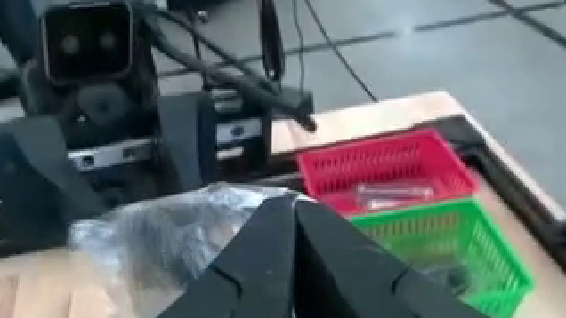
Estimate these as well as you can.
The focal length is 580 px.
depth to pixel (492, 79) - 105.6 inches.
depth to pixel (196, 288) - 2.8 inches.
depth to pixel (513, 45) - 115.9 inches.
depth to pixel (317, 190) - 25.2 inches.
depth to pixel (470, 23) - 127.8 inches.
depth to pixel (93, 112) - 11.0 inches.
